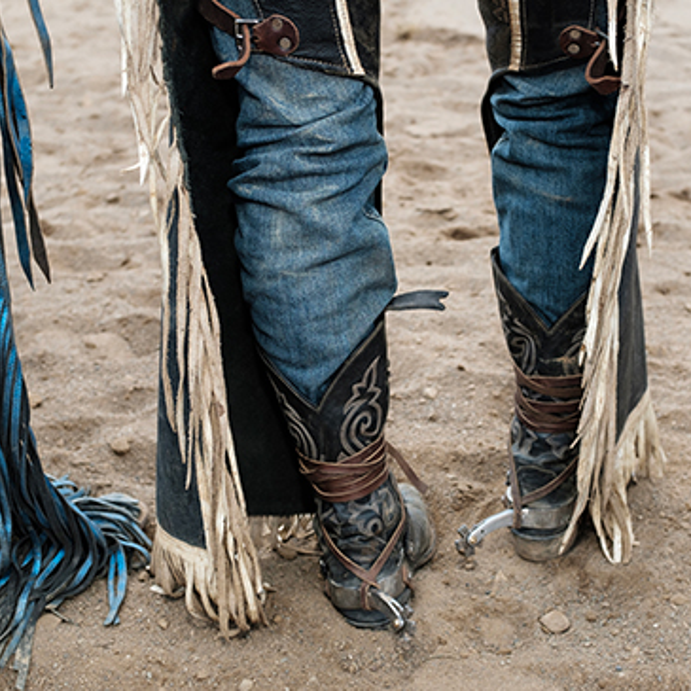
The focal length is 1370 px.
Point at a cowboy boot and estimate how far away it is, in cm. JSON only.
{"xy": [542, 417], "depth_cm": 146.6}
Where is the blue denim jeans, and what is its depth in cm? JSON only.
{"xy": [341, 220], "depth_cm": 129.0}
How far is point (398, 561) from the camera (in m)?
1.417
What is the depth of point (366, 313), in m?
1.339
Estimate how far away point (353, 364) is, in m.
1.342
